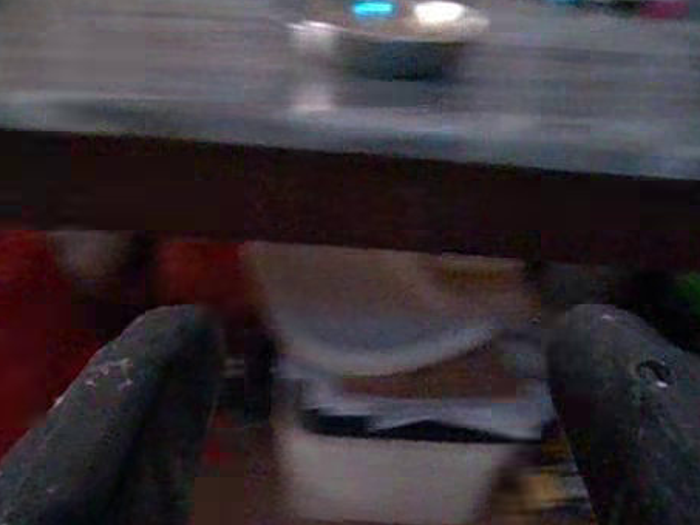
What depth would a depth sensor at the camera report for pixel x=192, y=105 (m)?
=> Pixel x=192, y=105 sits about 0.316 m away.
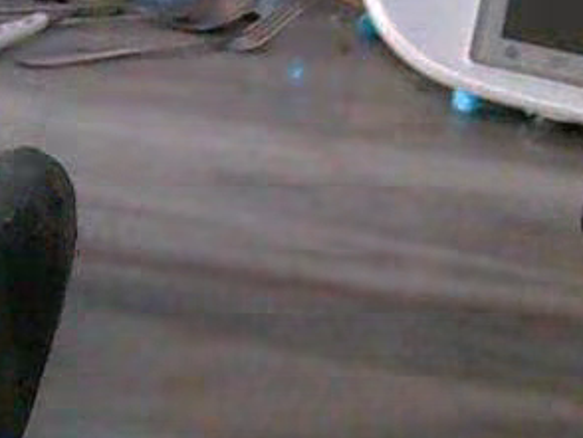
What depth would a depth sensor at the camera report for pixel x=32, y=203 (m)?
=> Pixel x=32, y=203 sits about 0.085 m away.
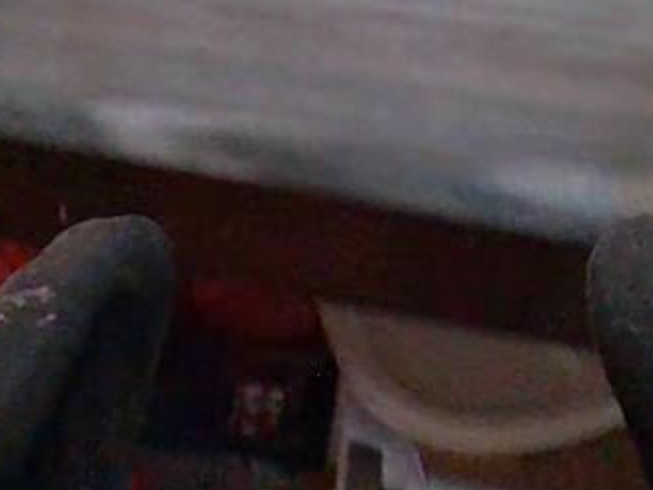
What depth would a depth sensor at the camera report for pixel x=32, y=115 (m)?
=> Pixel x=32, y=115 sits about 0.262 m away.
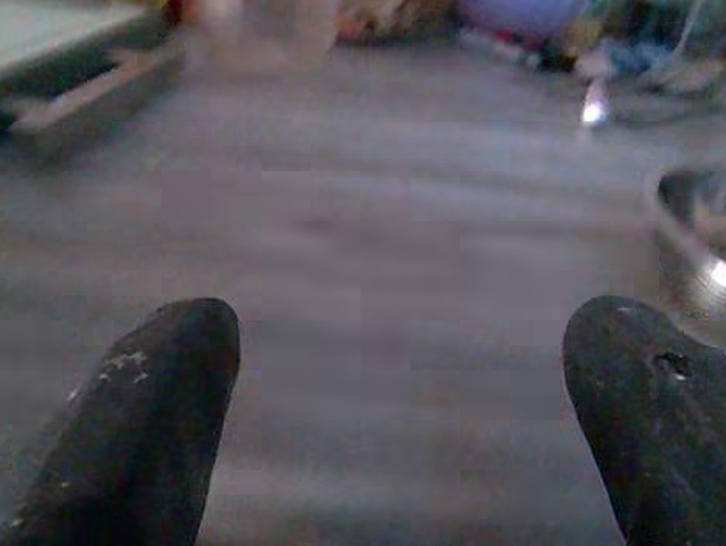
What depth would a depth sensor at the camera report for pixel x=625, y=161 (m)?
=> Pixel x=625, y=161 sits about 0.331 m away.
